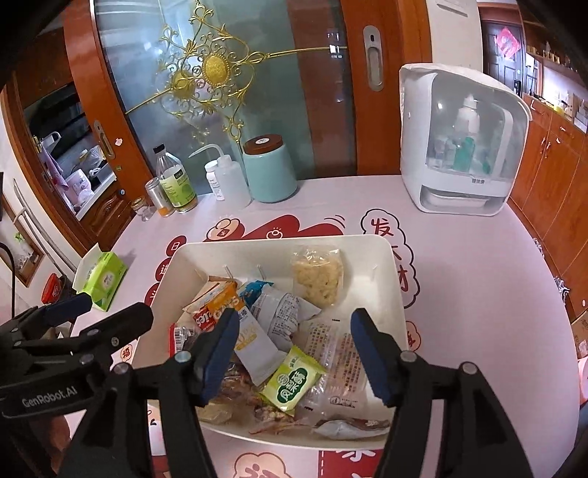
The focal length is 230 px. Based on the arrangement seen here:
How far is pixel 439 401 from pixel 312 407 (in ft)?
0.54

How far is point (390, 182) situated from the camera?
1.609 ft

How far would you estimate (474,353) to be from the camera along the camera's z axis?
21.7cm

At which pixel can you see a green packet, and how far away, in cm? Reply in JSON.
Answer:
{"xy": [293, 381], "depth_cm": 20.4}

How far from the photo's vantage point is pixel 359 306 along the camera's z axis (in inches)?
12.01

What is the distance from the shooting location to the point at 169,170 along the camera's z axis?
46.4cm

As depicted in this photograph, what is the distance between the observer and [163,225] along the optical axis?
53.4 centimetres

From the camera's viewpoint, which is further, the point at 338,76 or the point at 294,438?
the point at 338,76

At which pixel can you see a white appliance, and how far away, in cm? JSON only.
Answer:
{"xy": [462, 143], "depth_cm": 28.5}

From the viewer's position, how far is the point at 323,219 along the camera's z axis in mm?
439

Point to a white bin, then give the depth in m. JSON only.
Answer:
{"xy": [389, 271], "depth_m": 0.255}

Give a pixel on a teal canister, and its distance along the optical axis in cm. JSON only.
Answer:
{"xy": [270, 171], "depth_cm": 44.2}

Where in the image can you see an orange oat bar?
(224, 305)

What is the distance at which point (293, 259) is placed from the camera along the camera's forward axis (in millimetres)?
306

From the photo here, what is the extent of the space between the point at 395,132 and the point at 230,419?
24.14 inches

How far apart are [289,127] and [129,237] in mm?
552

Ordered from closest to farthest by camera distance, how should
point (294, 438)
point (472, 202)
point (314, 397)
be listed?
point (294, 438), point (314, 397), point (472, 202)

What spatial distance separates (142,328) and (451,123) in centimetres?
47.7

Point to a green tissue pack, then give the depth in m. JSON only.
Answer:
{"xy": [105, 277], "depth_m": 0.373}

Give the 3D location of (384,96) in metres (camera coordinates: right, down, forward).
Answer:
(0.200, -0.350, 0.384)

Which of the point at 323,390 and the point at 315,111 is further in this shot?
the point at 315,111

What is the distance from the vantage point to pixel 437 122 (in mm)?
264

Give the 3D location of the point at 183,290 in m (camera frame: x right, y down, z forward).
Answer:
(-0.176, 0.059, 0.322)
